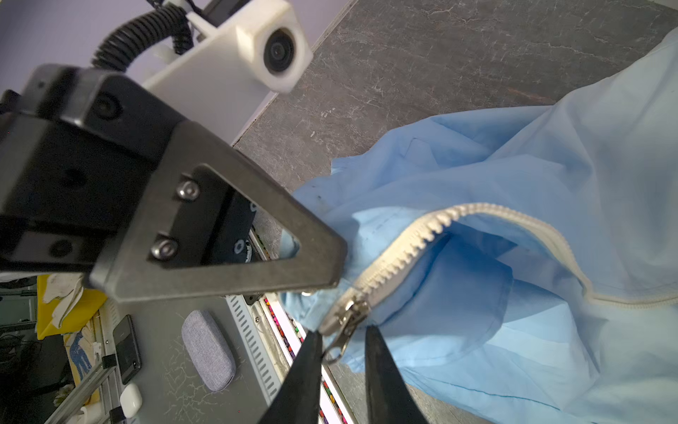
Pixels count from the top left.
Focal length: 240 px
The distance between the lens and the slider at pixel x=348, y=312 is 0.08 metres.
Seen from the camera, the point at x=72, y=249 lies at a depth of 0.07 metres.
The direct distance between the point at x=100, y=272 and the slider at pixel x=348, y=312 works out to 0.08 metres.
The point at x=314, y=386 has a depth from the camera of 0.07 metres.
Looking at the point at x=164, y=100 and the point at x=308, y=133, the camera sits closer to the point at x=164, y=100.
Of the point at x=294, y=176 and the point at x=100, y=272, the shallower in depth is the point at x=100, y=272.
